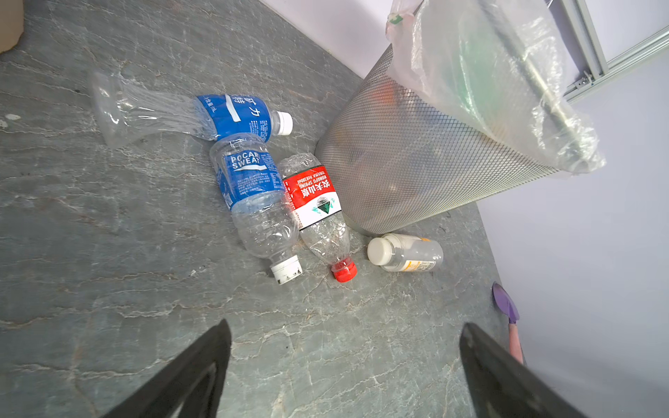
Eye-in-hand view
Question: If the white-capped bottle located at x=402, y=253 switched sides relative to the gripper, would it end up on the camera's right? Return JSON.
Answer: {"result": "no"}

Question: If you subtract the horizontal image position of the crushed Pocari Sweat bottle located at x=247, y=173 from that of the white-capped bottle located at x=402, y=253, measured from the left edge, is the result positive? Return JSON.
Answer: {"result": "yes"}

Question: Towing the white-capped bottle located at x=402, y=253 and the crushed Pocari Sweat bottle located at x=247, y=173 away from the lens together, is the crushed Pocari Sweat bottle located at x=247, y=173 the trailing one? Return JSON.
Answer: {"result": "yes"}

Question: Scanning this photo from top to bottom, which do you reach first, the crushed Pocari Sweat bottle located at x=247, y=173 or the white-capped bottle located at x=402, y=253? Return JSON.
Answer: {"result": "the crushed Pocari Sweat bottle"}

